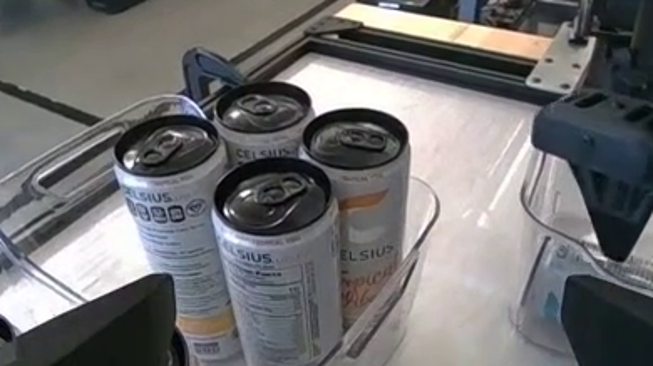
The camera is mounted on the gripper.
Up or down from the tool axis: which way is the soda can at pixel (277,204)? down
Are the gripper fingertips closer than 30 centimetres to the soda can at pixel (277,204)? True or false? true
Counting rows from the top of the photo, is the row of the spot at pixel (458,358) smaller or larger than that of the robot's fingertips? larger
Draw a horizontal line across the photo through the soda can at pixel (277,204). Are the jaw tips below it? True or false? true
